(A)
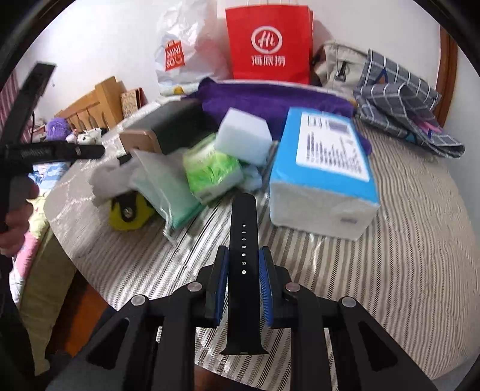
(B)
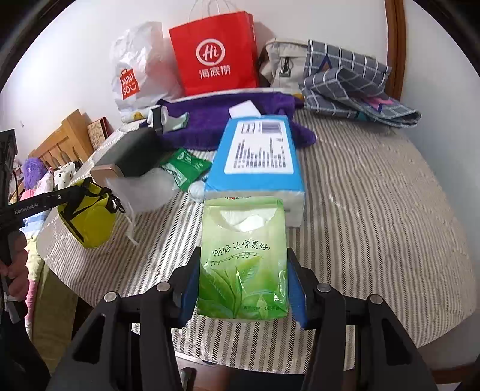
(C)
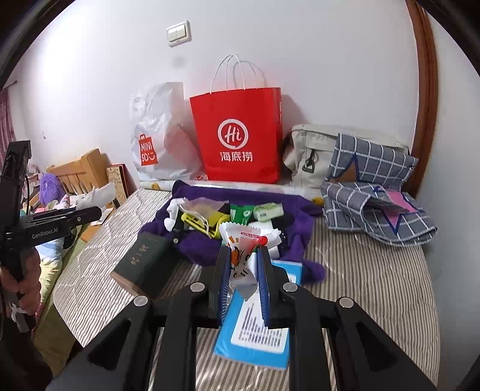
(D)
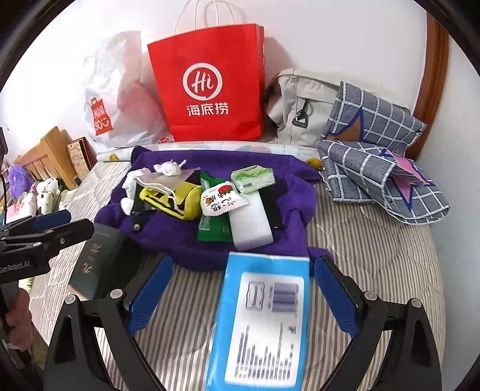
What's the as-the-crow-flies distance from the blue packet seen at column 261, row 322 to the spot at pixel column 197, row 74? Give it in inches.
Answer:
16.2
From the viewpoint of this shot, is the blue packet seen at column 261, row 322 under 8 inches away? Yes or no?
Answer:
Yes
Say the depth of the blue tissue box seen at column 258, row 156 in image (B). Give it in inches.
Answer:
7.1
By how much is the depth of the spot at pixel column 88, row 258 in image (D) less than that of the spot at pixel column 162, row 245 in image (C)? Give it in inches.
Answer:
5.1
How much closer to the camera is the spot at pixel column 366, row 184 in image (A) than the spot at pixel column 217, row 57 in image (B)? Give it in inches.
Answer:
10.8
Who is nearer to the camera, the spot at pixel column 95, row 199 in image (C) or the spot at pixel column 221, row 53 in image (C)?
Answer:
spot at pixel column 95, row 199 in image (C)
